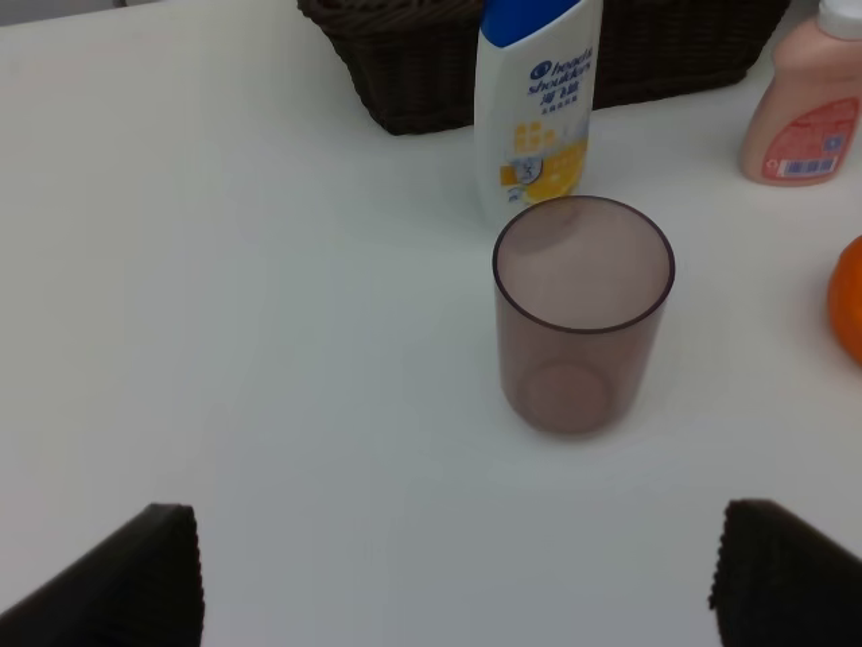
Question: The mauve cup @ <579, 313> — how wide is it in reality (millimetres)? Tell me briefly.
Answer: The width of the mauve cup @ <579, 313> is 67 millimetres.

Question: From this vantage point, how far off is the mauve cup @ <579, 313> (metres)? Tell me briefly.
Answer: The estimated depth of the mauve cup @ <579, 313> from the camera is 0.368 metres.

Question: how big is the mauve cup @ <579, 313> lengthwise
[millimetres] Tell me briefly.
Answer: A ruler laid along the mauve cup @ <579, 313> would read about 110 millimetres.

